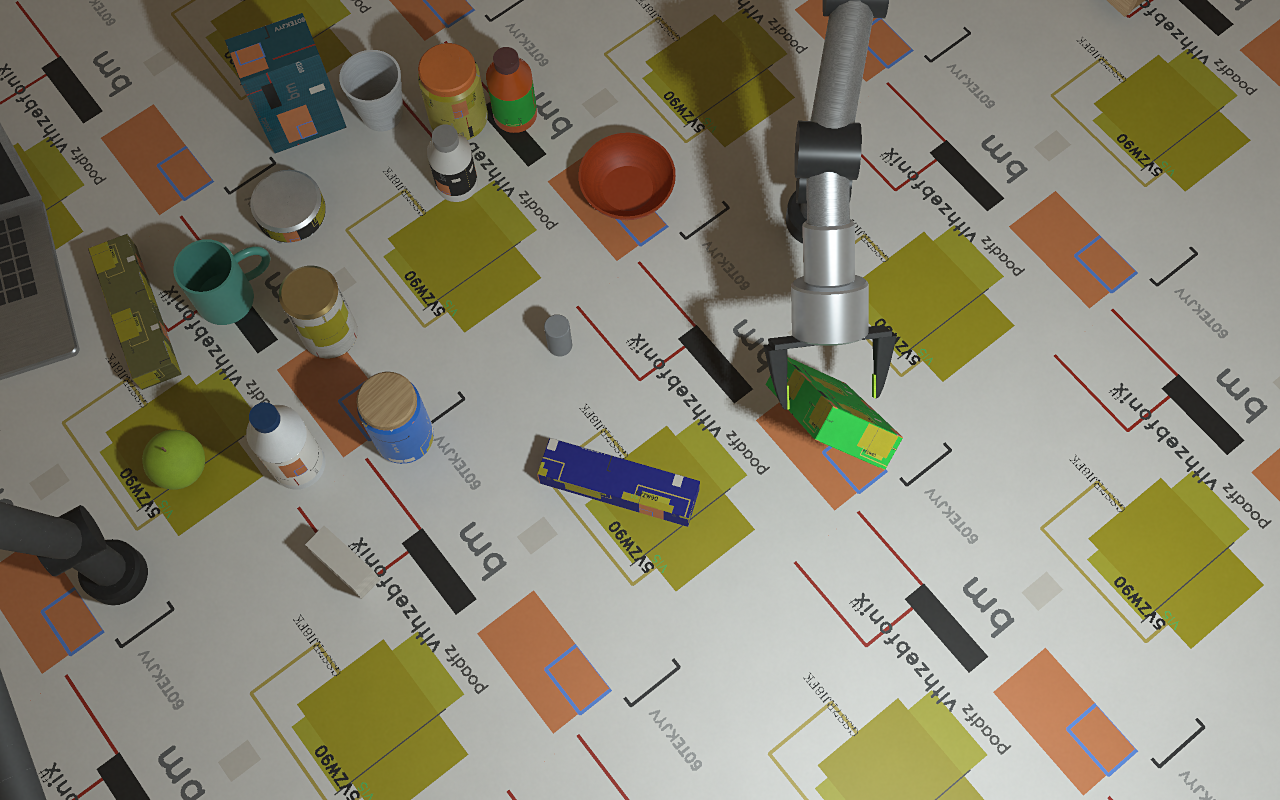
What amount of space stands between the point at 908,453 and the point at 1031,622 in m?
0.230

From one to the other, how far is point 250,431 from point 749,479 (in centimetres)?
55.2

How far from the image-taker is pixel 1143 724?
1.590m

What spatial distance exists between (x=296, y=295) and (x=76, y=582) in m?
0.404

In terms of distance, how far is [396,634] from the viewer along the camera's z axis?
5.359ft

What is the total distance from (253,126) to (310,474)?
48.0 cm

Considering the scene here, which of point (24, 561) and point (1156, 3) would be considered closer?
point (24, 561)

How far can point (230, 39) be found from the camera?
1714 mm

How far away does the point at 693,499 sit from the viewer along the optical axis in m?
1.644

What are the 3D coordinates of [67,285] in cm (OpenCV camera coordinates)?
(-68.7, -13.7, 178.6)

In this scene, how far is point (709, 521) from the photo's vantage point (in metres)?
1.674

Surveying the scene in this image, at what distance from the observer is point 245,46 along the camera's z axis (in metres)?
1.711

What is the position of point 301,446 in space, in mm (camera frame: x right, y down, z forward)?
(-364, 50, 1602)

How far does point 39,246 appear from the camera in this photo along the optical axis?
5.876 ft

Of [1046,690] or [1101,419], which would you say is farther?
[1101,419]

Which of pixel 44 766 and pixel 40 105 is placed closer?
pixel 44 766

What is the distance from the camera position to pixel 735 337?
1.752 meters
